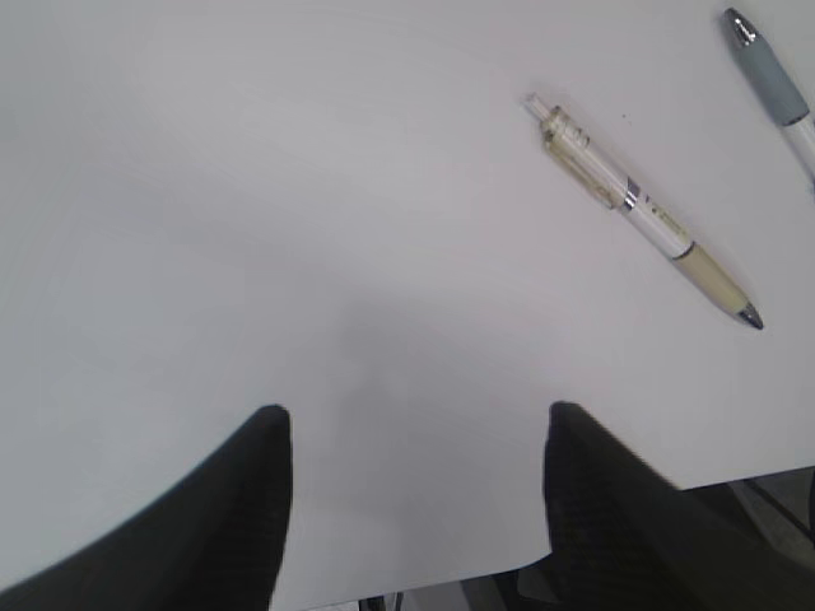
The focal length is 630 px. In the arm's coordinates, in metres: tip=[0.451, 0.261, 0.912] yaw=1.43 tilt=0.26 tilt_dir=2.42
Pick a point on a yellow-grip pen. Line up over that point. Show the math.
Yellow-grip pen: at (643, 214)
Where the gripper would land: (365, 303)
Gap right in the picture ≈ 0.119 m
Gap up in the picture ≈ 0.039 m
Picture right, in the arm's axes = (cos(yaw), sin(yaw)) = (cos(1.43), sin(1.43)) = (0.140, 0.990)
Picture up, in the arm's axes = (-sin(yaw), cos(yaw)) = (-0.990, 0.140)
Move = gap right × picture right + gap up × picture up = 0.119 × (0.140, 0.990) + 0.039 × (-0.990, 0.140) = (-0.022, 0.123) m
Goal = tip + move = (0.451, 0.261) + (-0.022, 0.123) = (0.429, 0.384) m
Length of the move = √((-0.022)² + 0.123²) = 0.125 m
Lined up before the move (within 0.02 m)? 0.125 ≥ 0.02, so no
